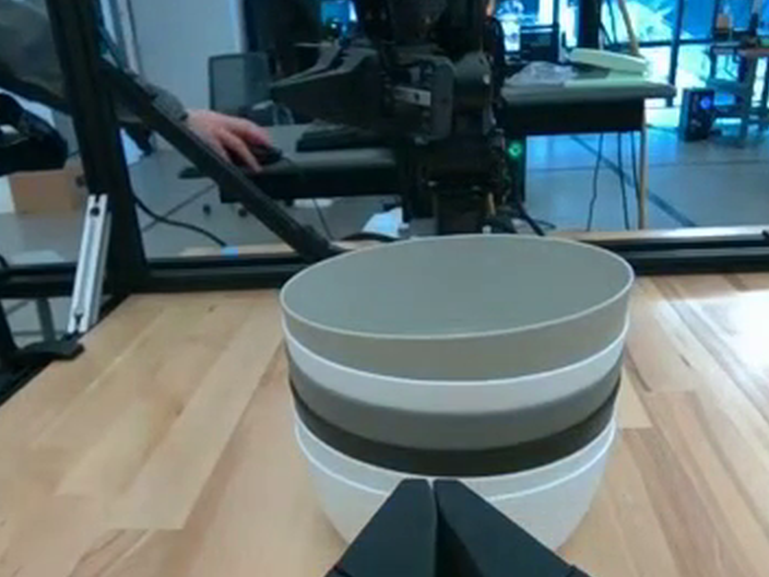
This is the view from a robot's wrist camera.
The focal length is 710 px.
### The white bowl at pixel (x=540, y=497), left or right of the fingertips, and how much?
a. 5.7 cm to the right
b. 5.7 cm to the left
a.

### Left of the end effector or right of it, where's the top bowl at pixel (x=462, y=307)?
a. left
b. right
b.

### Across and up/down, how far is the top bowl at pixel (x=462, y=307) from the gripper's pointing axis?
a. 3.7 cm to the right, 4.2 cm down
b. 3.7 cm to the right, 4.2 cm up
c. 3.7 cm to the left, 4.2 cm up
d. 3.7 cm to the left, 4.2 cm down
a.

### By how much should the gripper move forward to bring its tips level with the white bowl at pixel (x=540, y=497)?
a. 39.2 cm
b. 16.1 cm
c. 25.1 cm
b.

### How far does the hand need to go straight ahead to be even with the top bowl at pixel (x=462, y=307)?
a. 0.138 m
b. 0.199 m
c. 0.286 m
c.

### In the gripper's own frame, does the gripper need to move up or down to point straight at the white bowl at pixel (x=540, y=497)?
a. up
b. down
b.

